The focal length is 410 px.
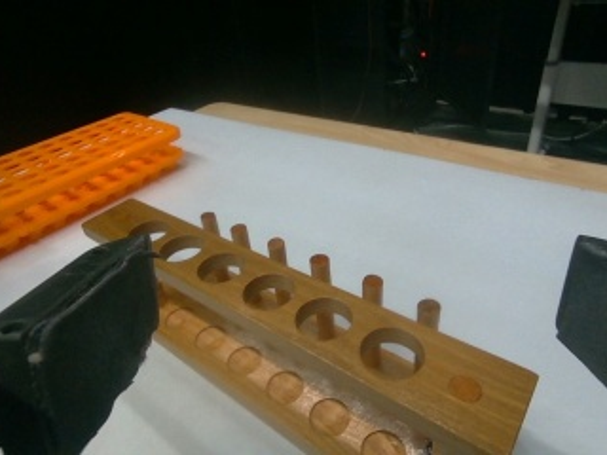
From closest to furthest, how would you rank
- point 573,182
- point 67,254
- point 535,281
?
point 535,281
point 67,254
point 573,182

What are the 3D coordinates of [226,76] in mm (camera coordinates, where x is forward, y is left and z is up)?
(1693, 313, 618)

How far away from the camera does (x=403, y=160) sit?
0.448 meters

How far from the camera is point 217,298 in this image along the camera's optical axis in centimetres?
17.9

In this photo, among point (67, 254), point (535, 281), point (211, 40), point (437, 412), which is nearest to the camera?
point (437, 412)

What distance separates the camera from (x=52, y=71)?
40.98 inches

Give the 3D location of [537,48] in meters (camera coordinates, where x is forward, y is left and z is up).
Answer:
(1.796, -1.045, 0.800)

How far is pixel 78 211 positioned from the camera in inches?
16.56

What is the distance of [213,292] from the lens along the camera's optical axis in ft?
0.597

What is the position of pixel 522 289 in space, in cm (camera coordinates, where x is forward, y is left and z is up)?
(27.5, -14.9, -4.2)

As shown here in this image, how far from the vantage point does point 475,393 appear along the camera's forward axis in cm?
12.9

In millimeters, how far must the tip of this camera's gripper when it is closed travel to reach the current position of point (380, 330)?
57

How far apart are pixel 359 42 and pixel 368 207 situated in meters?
1.304

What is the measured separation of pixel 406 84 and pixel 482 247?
5.669 ft

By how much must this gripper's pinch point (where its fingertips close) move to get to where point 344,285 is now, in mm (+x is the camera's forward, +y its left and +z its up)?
(186, -18, -35)

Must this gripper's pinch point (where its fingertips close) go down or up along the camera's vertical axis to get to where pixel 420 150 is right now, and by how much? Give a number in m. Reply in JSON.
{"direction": "up", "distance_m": 0.101}

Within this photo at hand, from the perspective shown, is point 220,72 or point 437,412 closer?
point 437,412

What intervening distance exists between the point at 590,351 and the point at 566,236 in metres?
0.280

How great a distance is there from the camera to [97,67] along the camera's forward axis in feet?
3.778

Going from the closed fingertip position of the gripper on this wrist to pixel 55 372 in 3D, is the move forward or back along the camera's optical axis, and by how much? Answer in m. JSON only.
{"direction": "back", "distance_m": 0.055}

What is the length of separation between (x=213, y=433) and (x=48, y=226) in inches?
11.64

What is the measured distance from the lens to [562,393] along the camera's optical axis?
212 millimetres

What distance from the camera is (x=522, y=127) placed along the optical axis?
6.322 feet

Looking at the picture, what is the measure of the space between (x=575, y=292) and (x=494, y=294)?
21.0 cm

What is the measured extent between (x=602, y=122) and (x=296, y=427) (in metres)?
2.167

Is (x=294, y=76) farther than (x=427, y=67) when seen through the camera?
No

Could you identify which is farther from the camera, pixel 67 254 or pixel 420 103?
pixel 420 103
